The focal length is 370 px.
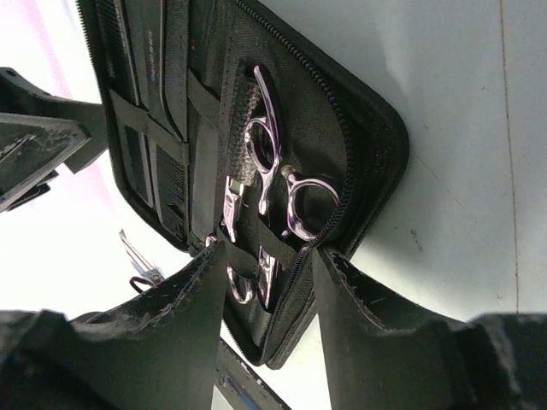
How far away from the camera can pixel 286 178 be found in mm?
145

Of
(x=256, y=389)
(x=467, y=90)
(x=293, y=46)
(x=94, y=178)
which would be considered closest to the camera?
(x=467, y=90)

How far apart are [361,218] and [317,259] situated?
0.022m

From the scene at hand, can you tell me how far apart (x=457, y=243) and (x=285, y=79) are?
76mm

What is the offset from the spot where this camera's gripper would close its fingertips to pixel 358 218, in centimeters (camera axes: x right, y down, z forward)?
(3.0, -1.3, -2.4)

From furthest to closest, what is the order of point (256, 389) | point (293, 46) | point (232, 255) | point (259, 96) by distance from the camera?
1. point (256, 389)
2. point (232, 255)
3. point (259, 96)
4. point (293, 46)

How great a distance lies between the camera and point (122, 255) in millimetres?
772

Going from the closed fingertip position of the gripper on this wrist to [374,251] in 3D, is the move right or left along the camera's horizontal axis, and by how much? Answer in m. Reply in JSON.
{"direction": "right", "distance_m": 0.039}

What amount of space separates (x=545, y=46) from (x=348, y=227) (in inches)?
2.93

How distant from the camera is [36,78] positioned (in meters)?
0.631

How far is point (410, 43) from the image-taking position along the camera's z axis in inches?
3.74

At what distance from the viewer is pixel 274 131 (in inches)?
5.41

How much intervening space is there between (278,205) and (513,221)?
0.088 metres

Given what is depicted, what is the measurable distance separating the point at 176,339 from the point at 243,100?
0.107 m

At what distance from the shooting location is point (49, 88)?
0.643 meters

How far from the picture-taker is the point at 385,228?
12.7 centimetres

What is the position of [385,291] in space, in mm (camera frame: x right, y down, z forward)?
(28, 22, 93)

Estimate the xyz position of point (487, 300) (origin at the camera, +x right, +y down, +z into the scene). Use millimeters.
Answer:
(61, 27, 104)

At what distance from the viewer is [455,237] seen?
0.344 ft

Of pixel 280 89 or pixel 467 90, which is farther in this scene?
pixel 280 89

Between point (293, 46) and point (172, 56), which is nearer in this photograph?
point (293, 46)

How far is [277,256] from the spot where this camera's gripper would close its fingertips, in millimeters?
24

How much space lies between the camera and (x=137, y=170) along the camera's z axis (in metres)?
0.289

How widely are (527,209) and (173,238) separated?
272 millimetres

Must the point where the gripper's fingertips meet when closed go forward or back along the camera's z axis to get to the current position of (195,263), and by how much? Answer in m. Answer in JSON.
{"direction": "back", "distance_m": 0.035}

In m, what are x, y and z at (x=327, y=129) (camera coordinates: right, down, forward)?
(0.017, -0.024, 0.118)
